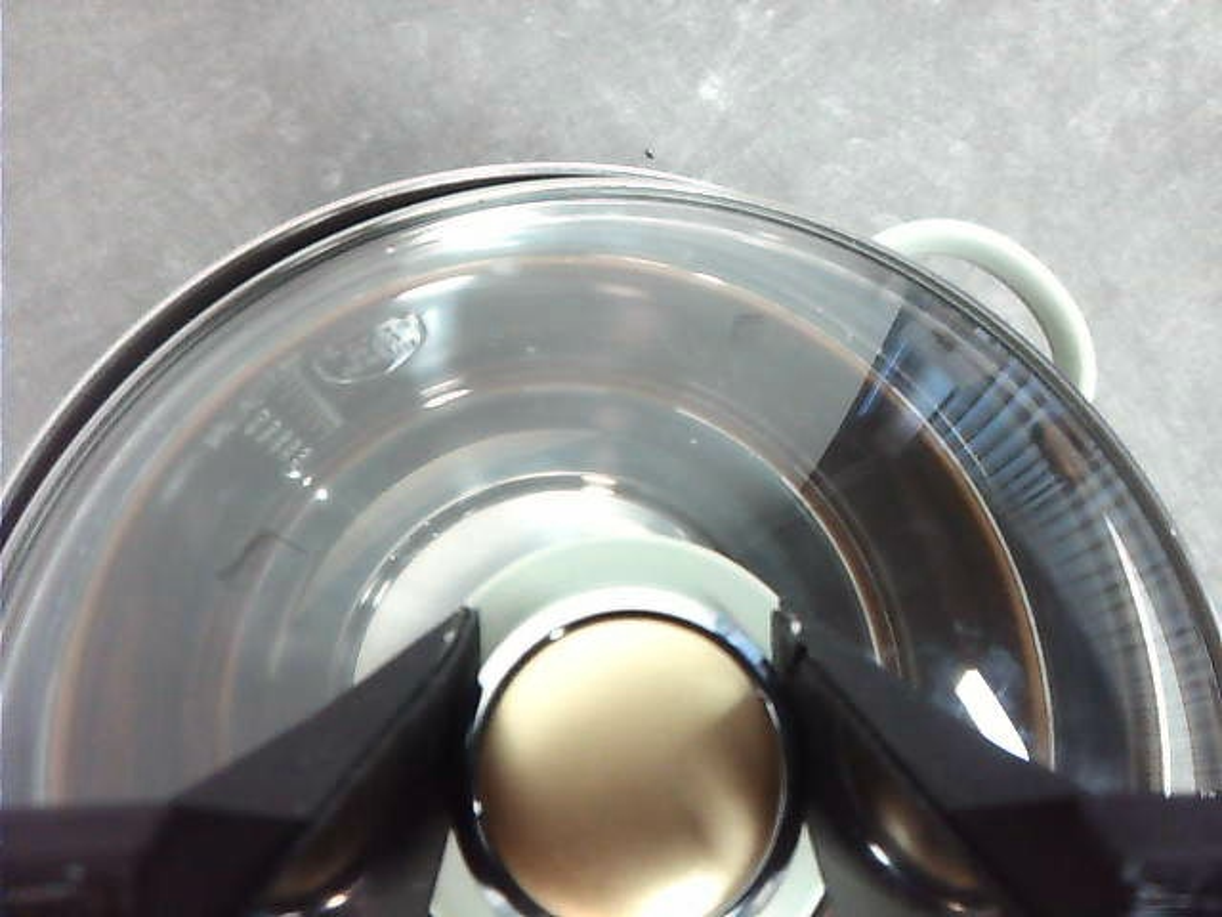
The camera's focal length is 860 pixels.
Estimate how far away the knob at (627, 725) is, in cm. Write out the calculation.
Actual size: about 3.9 cm
Endpoints: (472, 725), (787, 725)
Size in the image = 787 - 472 = 315 px
Distance from the camera = focal length * actual size / size in the image = 860 * 3.9 / 315 = 10.6 cm
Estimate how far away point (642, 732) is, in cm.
10.5
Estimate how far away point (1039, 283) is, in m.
0.22
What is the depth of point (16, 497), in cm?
14.8
